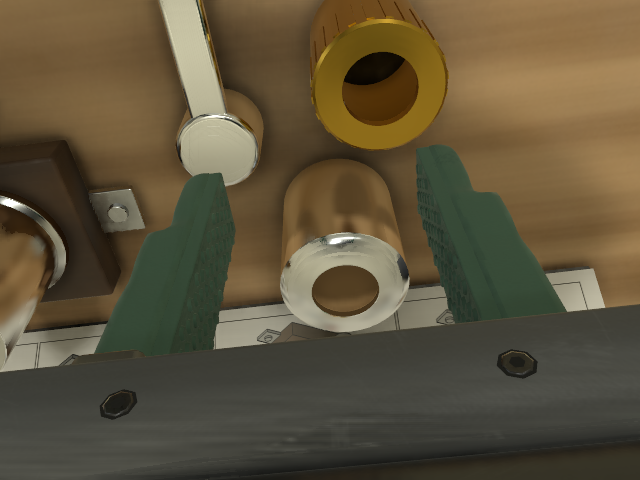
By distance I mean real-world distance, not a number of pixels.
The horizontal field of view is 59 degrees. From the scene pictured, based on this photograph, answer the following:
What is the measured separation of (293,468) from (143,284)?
65mm

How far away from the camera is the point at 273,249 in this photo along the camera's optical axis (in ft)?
0.995

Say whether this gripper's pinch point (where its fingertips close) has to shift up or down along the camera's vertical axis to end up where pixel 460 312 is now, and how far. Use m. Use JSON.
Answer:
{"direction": "down", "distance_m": 0.029}

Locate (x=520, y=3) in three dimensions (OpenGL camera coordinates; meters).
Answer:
(0.082, 0.097, -0.234)

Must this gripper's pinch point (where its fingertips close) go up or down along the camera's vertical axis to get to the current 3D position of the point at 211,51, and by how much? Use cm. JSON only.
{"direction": "up", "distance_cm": 5.8}

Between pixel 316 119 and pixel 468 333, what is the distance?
198 millimetres

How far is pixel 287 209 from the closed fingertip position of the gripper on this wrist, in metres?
0.103

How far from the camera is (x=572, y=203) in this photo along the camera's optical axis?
291mm

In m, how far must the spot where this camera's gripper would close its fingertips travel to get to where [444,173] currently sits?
0.038

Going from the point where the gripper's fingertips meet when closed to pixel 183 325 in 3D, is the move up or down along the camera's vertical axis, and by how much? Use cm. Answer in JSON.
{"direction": "down", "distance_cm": 3.1}

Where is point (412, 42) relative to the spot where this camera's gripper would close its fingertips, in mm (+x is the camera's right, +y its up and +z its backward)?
(29, 49, -20)

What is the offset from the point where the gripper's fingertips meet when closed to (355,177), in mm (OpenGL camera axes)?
(16, 14, -97)

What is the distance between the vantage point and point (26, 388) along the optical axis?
0.254 feet

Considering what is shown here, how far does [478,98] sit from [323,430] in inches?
8.73

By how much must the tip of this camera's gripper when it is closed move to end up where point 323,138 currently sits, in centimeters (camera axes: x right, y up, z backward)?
(0.1, 3.3, -10.3)

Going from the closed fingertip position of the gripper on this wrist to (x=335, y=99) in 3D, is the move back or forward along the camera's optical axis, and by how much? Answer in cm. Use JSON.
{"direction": "forward", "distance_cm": 3.1}

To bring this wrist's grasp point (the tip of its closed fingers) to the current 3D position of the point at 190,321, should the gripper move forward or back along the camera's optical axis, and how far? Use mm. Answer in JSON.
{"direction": "back", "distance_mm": 52}

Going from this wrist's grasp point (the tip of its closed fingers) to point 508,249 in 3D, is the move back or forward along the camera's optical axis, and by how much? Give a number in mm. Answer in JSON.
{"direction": "back", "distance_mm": 52}

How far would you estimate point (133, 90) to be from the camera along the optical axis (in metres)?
0.251

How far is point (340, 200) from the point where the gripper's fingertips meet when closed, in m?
0.079
